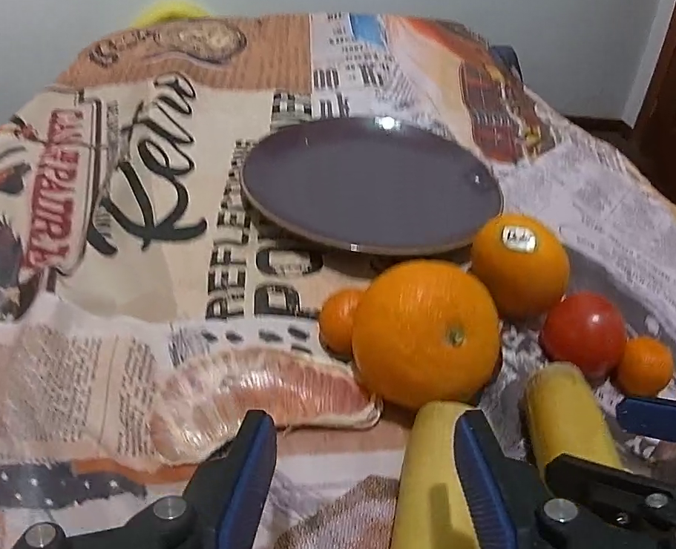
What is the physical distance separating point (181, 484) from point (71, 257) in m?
0.18

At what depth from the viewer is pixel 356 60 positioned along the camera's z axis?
0.55m

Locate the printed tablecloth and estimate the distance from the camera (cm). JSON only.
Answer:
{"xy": [18, 303], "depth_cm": 24.6}

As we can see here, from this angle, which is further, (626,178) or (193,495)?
(626,178)

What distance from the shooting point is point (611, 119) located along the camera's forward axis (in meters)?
1.97

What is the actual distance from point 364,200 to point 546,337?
0.16 meters

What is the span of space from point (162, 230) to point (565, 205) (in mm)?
327

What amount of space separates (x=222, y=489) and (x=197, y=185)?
0.952ft

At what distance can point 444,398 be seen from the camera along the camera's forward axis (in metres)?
0.18

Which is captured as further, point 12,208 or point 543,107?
point 543,107

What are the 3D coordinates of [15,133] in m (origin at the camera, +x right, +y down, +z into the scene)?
(-0.312, -0.140, 0.346)

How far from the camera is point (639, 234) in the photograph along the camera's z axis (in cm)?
34.8

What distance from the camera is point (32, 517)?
148mm

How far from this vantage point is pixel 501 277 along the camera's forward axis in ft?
0.79

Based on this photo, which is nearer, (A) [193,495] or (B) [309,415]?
(A) [193,495]

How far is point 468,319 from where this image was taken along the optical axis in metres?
0.18

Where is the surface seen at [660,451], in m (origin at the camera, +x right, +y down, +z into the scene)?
(0.171, 0.092, 0.186)

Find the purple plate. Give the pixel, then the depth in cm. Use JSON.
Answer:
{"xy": [370, 188], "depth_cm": 34.1}

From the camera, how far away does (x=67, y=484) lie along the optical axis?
0.533ft
